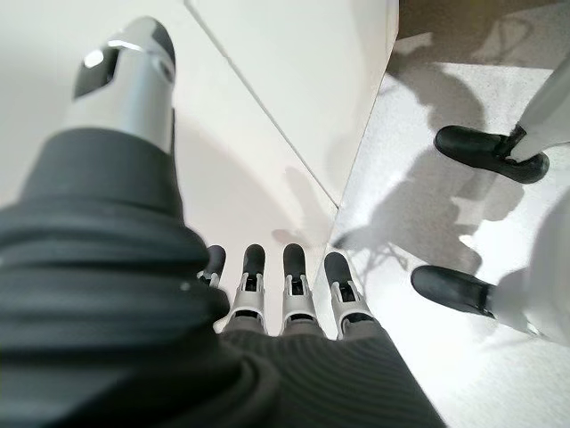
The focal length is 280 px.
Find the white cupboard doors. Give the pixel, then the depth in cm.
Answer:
[267, 106], 25.9 cm

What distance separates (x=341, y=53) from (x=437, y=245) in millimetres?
417

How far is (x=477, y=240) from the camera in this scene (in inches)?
21.35

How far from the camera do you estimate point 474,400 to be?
488mm

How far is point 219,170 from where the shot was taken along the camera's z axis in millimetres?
222

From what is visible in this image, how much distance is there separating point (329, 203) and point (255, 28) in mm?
337

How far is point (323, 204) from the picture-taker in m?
0.475

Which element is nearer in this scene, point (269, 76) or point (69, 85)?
point (69, 85)

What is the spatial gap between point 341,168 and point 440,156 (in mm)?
254

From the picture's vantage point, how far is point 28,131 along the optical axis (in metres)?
0.116

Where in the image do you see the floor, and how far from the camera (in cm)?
(444,223), 56.7 cm

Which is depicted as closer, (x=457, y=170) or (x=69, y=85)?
(x=69, y=85)

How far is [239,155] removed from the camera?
240mm

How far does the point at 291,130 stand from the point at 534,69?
0.619m

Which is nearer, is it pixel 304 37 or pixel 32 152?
pixel 32 152

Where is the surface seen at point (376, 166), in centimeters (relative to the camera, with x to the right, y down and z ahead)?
(24.9, -7.0, 63.8)

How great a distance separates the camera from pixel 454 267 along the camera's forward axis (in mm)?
545

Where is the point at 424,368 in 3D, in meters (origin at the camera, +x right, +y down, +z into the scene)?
(0.286, 0.311, 0.518)

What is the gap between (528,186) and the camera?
1.774 feet
